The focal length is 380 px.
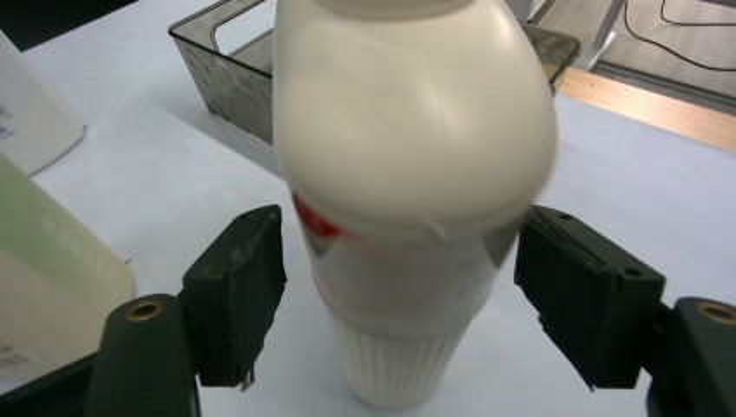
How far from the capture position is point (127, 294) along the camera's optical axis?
0.227 m

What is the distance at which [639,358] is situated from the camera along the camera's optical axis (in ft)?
0.231

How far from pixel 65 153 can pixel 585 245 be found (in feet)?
1.274

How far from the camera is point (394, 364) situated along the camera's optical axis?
0.460ft

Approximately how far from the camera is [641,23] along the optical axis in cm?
158.5

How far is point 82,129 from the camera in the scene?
12.88 inches

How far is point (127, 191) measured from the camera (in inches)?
11.34

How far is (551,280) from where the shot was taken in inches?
3.29

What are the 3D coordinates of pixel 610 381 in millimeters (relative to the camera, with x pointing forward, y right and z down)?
(72, 47, 33)

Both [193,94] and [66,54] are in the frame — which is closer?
[193,94]

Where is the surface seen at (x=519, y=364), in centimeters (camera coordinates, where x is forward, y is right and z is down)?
(20.3, 8.2, 8.4)

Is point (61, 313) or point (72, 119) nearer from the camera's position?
point (61, 313)

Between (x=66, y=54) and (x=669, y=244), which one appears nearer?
(x=669, y=244)

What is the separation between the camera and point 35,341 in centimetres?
18.0

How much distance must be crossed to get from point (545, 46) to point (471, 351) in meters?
0.218

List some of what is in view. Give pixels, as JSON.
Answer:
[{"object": "bottle", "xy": [408, 174]}]

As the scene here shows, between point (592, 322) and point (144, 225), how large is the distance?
28.1cm

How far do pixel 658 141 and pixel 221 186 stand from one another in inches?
13.64
